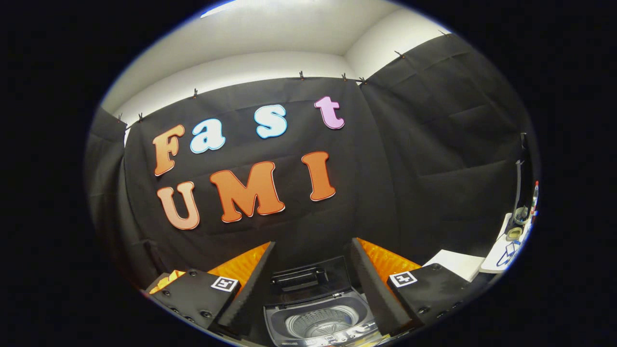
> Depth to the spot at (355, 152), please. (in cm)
Close to 104.8cm.
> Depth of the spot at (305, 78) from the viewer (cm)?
Maybe 100.3cm.
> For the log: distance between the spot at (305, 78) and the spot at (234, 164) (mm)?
That's roughly 928mm.
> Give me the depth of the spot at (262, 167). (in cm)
Somewhere near 85.2cm.
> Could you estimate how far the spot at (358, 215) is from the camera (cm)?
The spot at (358, 215) sits about 100.9cm away.
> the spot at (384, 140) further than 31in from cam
yep
